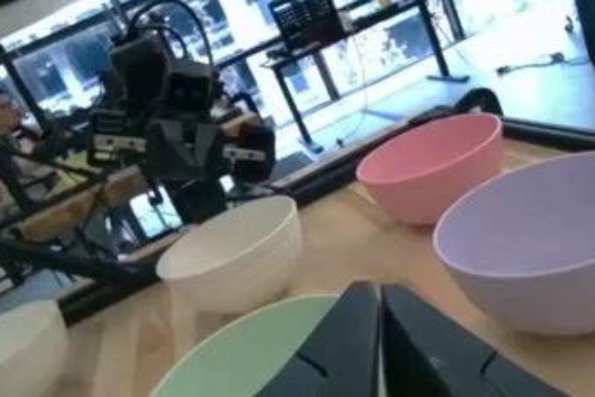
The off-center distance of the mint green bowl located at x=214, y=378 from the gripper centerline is 8.8 centimetres to the left.
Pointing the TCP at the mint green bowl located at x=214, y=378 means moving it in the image down.
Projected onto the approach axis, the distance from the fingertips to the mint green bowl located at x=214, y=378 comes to 19.5 centimetres.
